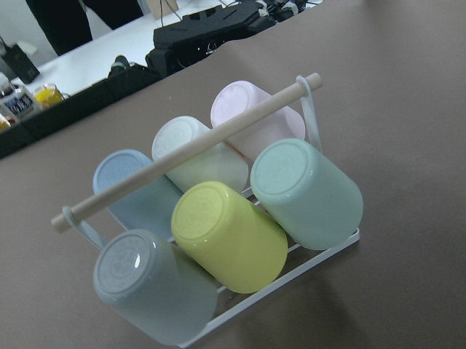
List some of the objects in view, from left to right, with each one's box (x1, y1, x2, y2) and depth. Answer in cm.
clear plastic bottle: [0, 73, 42, 119]; 70.8 cm
yellow cup: [34, 84, 64, 108]; 79.0 cm
white cup rack: [52, 73, 360, 348]; 26.9 cm
light blue cup: [92, 149, 182, 239]; 31.7 cm
light blue cup: [93, 230, 218, 345]; 23.0 cm
yellow cup: [172, 182, 288, 293]; 24.6 cm
pale pink cup: [210, 81, 305, 161]; 32.5 cm
light blue cup: [250, 138, 363, 250]; 24.3 cm

